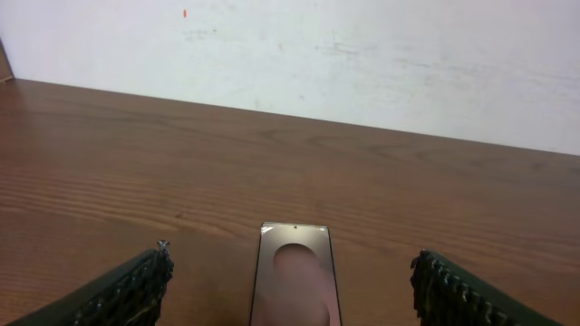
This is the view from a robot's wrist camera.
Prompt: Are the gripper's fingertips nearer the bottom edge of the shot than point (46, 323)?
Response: no

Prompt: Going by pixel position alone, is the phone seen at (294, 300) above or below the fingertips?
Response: below

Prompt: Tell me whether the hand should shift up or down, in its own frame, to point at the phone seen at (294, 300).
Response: down

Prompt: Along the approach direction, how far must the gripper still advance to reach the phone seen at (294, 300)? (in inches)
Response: approx. 4.4 in

